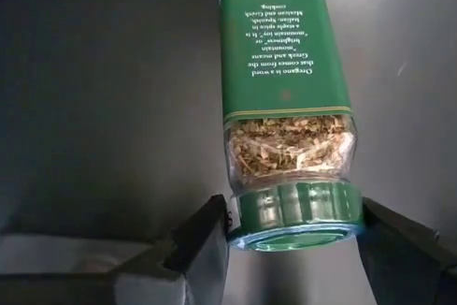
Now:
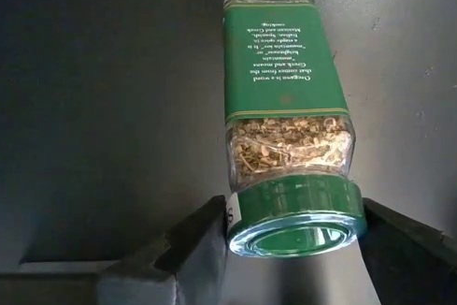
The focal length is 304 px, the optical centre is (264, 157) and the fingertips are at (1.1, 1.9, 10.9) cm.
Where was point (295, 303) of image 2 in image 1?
[278, 299]
